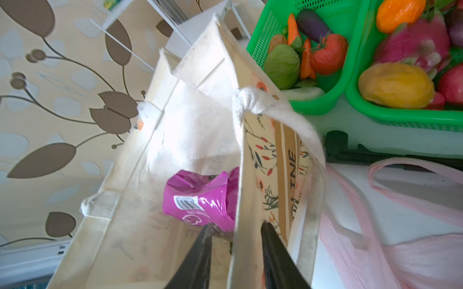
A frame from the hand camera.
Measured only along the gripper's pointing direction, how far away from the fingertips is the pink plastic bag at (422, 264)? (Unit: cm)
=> 6 cm
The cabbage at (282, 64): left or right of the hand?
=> Right
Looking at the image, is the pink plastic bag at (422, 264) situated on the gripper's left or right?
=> Right
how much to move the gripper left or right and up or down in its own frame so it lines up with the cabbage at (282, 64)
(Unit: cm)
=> Right: 10 cm; up: 7 cm
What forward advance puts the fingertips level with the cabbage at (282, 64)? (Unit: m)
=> 0.33 m
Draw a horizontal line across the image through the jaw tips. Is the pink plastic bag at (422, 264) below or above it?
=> Below
